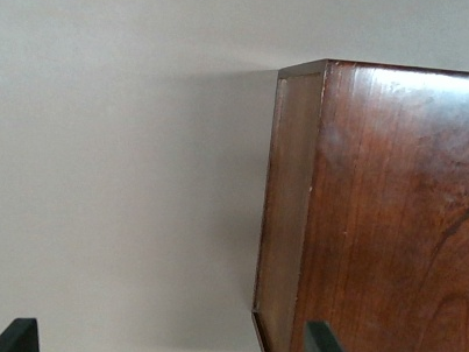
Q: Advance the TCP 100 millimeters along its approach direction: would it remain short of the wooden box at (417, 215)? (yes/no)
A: Yes
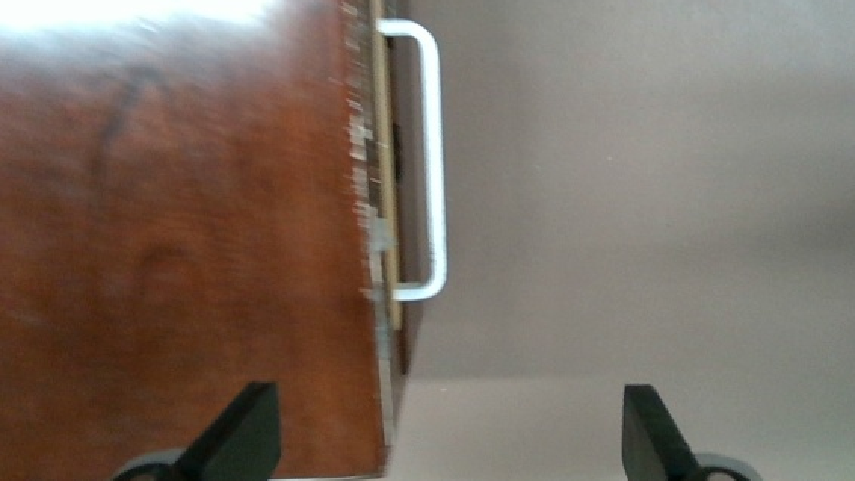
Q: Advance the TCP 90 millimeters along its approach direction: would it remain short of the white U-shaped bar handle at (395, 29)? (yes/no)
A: Yes
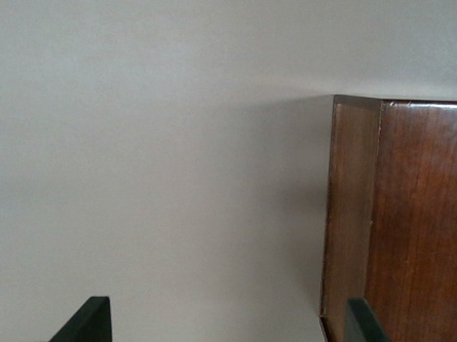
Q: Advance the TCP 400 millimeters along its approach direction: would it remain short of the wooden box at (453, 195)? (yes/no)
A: No
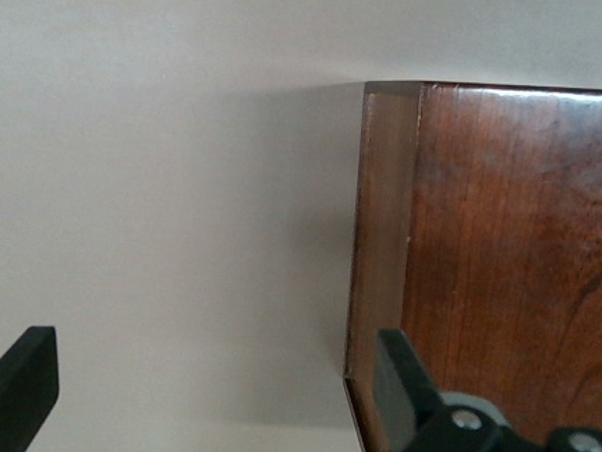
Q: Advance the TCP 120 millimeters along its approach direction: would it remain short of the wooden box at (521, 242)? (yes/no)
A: Yes
